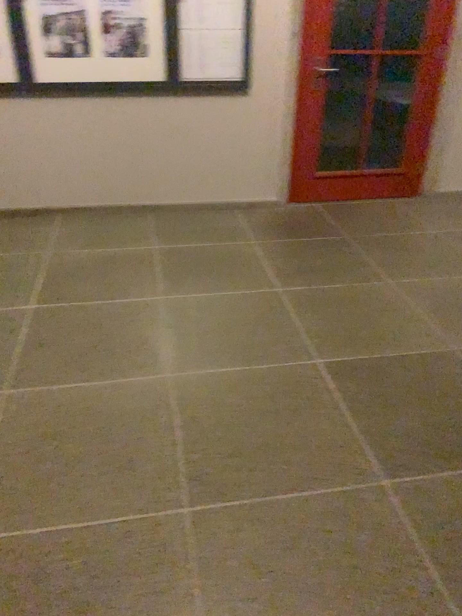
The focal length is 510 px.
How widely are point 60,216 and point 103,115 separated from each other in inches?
31.4

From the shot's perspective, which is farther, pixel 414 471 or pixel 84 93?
pixel 84 93

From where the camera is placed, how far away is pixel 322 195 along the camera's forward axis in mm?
4188

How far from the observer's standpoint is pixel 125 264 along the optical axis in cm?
314

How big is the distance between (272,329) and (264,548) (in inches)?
47.3

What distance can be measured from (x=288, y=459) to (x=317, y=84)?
2954 mm

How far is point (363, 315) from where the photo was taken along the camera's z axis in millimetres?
2678

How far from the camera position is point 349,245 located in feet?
11.4

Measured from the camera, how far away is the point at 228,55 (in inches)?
139

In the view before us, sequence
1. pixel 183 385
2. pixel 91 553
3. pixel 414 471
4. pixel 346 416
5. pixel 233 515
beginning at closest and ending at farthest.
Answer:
pixel 91 553, pixel 233 515, pixel 414 471, pixel 346 416, pixel 183 385

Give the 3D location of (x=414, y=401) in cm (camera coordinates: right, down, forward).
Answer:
(75, 41, 209)

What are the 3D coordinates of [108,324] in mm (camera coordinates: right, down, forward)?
(-606, 117, 2545)

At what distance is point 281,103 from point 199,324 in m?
2.02

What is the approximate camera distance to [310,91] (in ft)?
12.4

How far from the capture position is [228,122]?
3746 mm

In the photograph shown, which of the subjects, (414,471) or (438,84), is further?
(438,84)

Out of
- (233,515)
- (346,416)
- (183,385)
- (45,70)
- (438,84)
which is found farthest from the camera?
(438,84)

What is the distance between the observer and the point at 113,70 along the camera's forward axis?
11.2ft

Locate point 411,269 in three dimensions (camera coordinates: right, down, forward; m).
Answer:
(1.12, -0.20, 3.17)

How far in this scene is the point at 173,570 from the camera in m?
1.45

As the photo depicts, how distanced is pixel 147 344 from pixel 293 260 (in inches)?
49.4

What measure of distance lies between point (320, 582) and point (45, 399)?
124 centimetres
